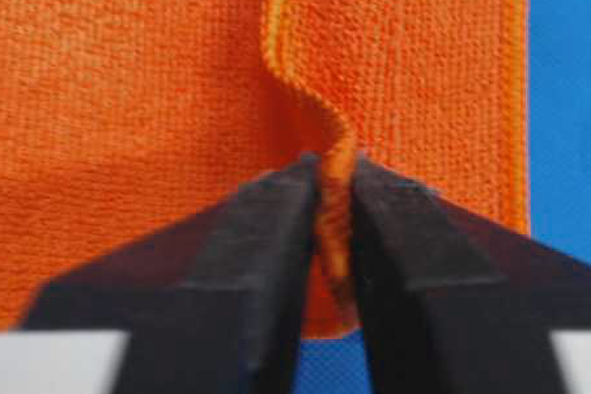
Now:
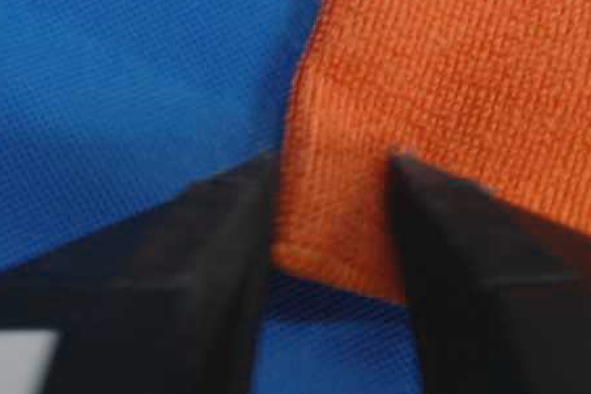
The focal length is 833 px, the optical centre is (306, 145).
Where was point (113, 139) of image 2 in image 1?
out of view
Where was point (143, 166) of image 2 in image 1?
out of view
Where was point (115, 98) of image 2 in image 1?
out of view
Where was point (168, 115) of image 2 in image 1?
out of view
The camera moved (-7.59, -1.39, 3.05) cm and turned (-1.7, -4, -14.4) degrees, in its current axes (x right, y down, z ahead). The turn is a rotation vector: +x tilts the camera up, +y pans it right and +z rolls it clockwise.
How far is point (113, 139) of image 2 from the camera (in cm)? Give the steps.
Match in image 1: out of view, so can't triangulate
Depth by eye ≈ 16.6 cm
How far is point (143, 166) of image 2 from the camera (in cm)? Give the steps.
Match in image 1: out of view, so can't triangulate
Depth by eye ≈ 16.6 cm
